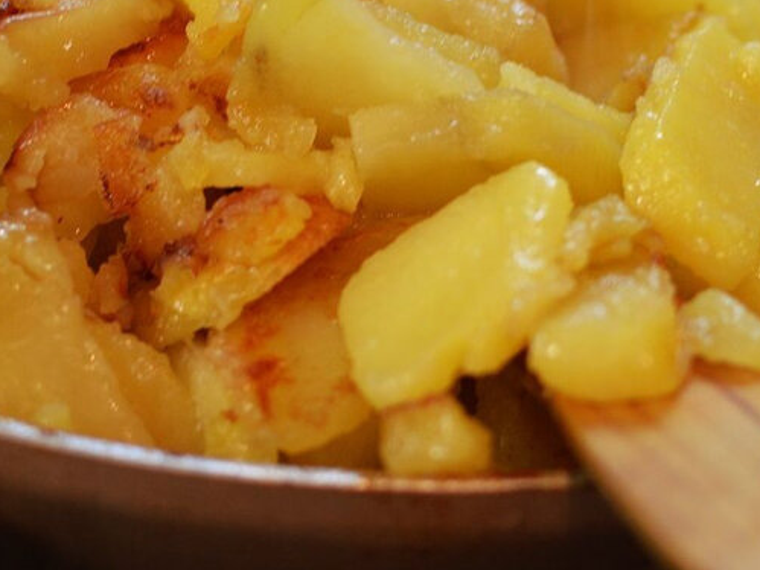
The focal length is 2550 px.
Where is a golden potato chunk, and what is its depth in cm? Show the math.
Pixel: (710, 150)
Edge pixels: (707, 278), (713, 17)
Size in pixels = √((713 − 707)² + (278 − 17)²) = 261 px
True size ≈ 3.6 cm
Depth = focal length × true size ÷ size in pixels = 2550 × 3.6 ÷ 261 = 35.2 cm
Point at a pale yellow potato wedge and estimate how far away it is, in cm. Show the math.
Pixel: (457, 287)
Edge pixels: (355, 384), (565, 186)
Size in pixels = √((565 − 355)² + (384 − 186)²) = 289 px
True size ≈ 3.7 cm
Depth = focal length × true size ÷ size in pixels = 2550 × 3.7 ÷ 289 = 32.6 cm
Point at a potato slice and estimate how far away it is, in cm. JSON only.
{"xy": [17, 339], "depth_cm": 33.4}
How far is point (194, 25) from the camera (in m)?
0.357
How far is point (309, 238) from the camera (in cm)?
34.0
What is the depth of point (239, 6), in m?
0.355
